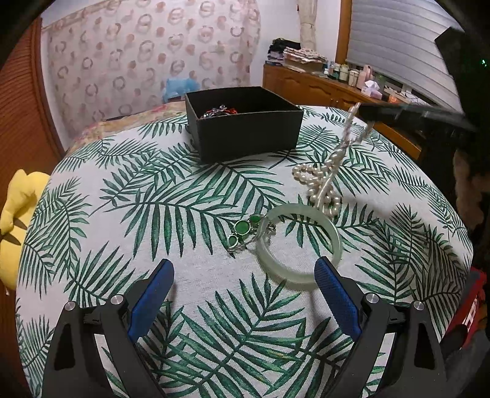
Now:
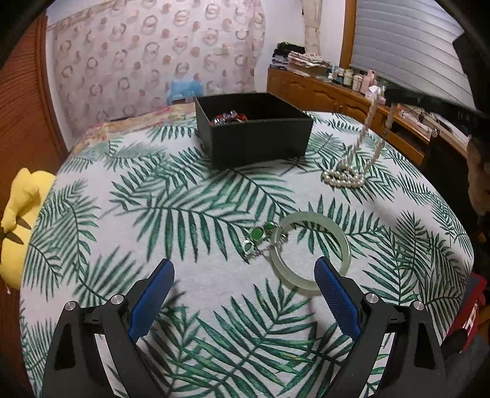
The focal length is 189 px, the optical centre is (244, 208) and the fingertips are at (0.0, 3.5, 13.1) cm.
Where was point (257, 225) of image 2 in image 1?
[243, 219]
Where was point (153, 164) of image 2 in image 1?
[143, 160]
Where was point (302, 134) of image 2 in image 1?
[291, 126]
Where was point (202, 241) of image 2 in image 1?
[188, 235]
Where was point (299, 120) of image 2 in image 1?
[287, 112]
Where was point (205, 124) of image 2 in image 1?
[193, 118]
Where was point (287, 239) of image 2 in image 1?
[274, 232]
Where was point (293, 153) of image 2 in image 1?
[283, 146]
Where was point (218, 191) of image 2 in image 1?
[206, 185]
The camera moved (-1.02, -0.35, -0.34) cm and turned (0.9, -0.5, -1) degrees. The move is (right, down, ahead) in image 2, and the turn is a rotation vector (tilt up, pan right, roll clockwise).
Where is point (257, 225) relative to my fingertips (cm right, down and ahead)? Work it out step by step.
In image 1: (243, 219)
Lens distortion: too large to triangulate
Estimated depth ≈ 16.5 cm
Right of the camera = (x - centre x) × depth / focal length = (257 - 244) × 16.5 / 189 = 1.1 cm
Down from the camera = (y - centre y) × depth / focal length = (225 - 208) × 16.5 / 189 = 1.5 cm
From the fingertips = (right, down, depth) - fingertips = (1.1, 1.5, 16.5) - (0.0, 3.5, 13.1) = (1.1, -2.0, 3.4) cm
Between the fingers? no
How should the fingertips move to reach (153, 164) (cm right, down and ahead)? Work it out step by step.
In image 1: (143, 160)
Lens distortion: too large to triangulate
Estimated depth ≈ 22.1 cm
Right of the camera ≈ -11.9 cm
Down from the camera ≈ -5.8 cm
From the fingertips = (right, down, depth) - fingertips = (-11.9, -5.8, 22.1) - (0.0, 3.5, 13.1) = (-11.9, -9.3, 9.0) cm
Between the fingers? no
